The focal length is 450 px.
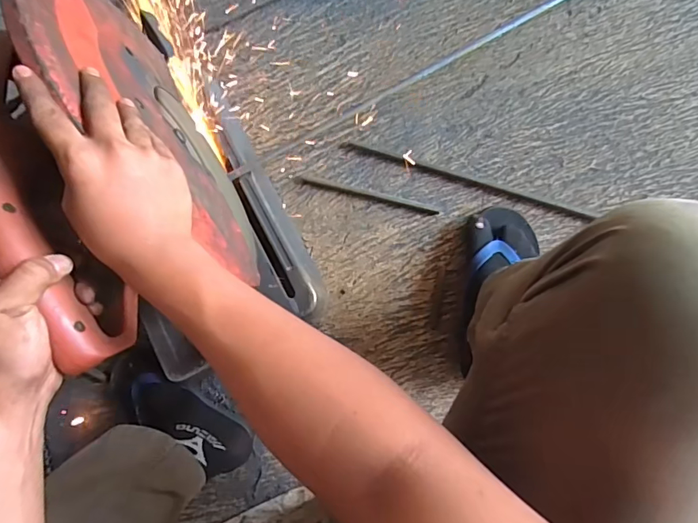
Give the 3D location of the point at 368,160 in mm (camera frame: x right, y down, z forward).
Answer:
(31, -159, 720)

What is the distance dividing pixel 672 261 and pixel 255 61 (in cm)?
71.2

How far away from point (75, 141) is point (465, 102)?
1.870 ft

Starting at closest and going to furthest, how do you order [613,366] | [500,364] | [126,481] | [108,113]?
[613,366] → [500,364] → [108,113] → [126,481]

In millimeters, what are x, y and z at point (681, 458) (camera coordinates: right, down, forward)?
(153, 91, 209)

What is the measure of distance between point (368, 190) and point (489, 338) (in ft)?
1.481

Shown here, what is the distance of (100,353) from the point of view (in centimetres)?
33.4

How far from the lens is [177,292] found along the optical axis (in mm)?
298

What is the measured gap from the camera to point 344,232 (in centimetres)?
71.5

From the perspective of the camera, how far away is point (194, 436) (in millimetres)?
606

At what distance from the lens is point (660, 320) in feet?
0.670

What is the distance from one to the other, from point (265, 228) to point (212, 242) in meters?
0.242

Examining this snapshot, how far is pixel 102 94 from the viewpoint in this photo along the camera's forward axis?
0.328 metres

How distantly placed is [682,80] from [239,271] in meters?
0.691

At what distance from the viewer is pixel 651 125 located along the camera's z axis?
26.03 inches

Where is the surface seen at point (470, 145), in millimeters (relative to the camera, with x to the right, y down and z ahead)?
(186, -178, 699)

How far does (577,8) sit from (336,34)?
1.235 feet

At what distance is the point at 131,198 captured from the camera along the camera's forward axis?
312 mm

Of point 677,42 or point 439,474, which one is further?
point 677,42

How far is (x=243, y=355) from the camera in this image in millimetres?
276

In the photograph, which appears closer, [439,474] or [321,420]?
[439,474]

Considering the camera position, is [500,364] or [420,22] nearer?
[500,364]

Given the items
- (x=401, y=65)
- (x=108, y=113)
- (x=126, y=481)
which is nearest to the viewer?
(x=108, y=113)
